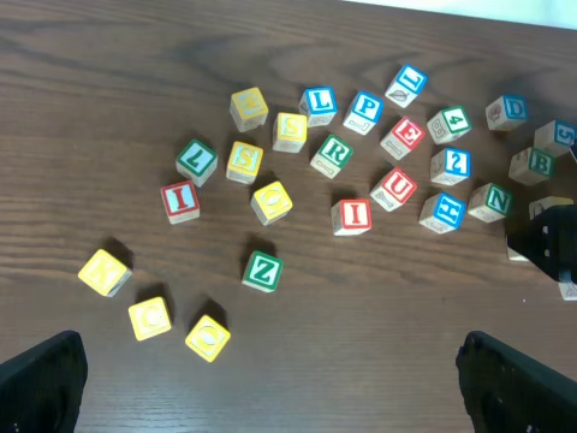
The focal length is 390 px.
(1) Pulling a string tight with the yellow wooden cube at pixel [149, 316] as the anchor and the blue-faced cube at pixel [317, 106] as the far end, which way does it stretch in the image, left or right?
Solution: right
(2) Turn the image a quarter turn anticlockwise: which of the yellow wooden cube at pixel [149, 316] or the blue-faced cube at pixel [317, 106] is then nearer the left-hand edge?
Solution: the blue-faced cube
(3) If a hook dragged the yellow wooden cube at pixel [149, 316] horizontally until it lined up with the picture's centre, would it move left or right?
Solution: right
(4) Hauling the block at pixel [208, 337] over to the blue-faced cube at pixel [317, 106], which side of the block at pixel [208, 337] is the leading side, right or left?
Solution: right
(5) If a printer prints this photo starting from its top edge, which of the yellow wooden cube at pixel [149, 316] or the blue-faced cube at pixel [317, 106] gets printed first?
Solution: the blue-faced cube
